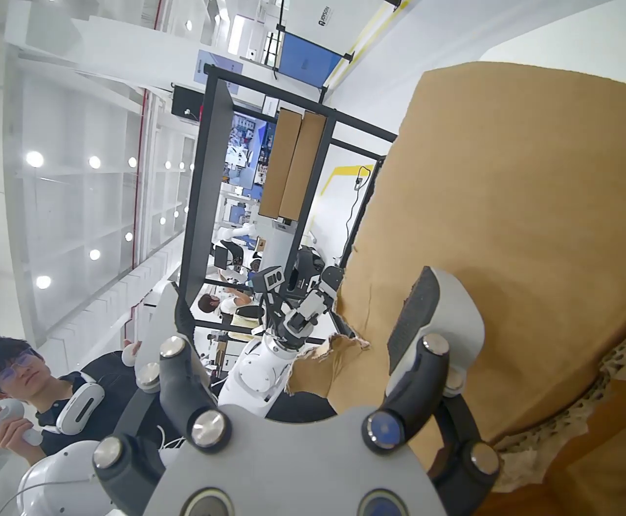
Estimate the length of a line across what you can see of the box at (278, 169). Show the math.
Real size ≈ 31.8 cm
Endpoints: (269, 217), (291, 111)
Size in the image = √((291 - 269)² + (217 - 111)²) = 108 px
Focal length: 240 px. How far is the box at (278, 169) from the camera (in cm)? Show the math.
Distance = focal length × real size / size in the image = 240 × 31.8 / 108 = 70.7 cm
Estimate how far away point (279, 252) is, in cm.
81.4
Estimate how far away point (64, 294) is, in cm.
363.0
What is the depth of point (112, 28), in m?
2.396
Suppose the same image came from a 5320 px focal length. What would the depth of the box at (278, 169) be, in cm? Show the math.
Distance = focal length × real size / size in the image = 5320 × 31.8 / 108 = 1566.4 cm
